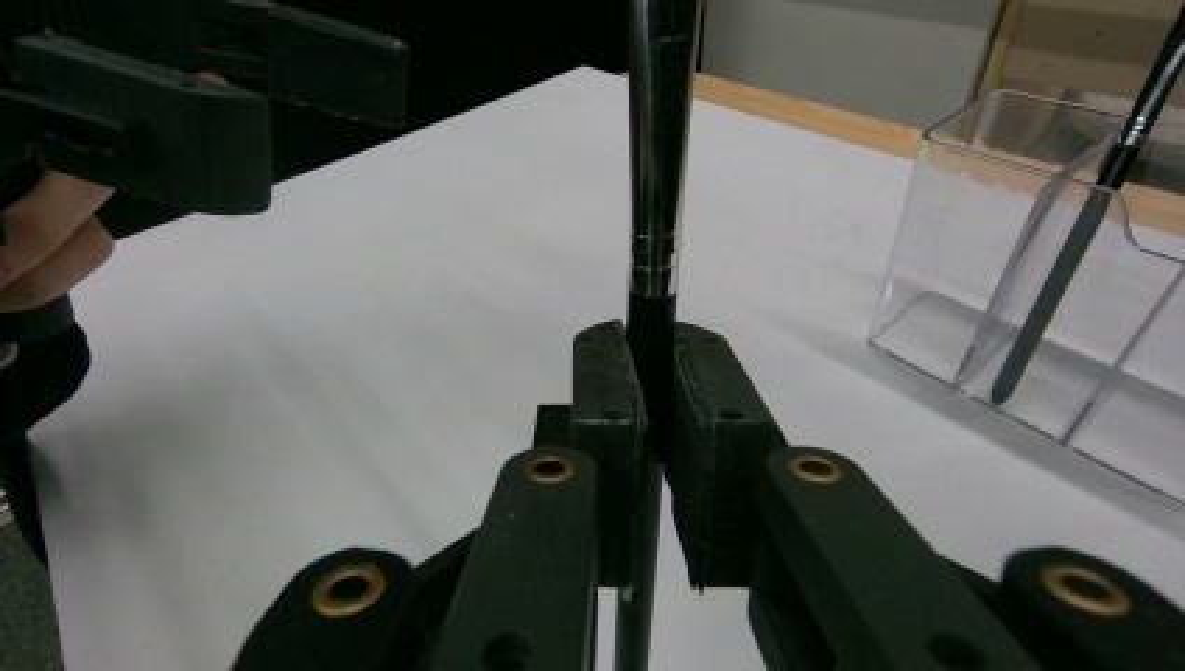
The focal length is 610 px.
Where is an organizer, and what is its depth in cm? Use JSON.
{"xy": [1004, 169], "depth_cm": 20.0}
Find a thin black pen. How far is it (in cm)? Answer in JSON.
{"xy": [1150, 104], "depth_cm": 20.5}
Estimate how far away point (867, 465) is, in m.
0.234
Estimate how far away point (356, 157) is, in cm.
49.2
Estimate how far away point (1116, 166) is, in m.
0.211
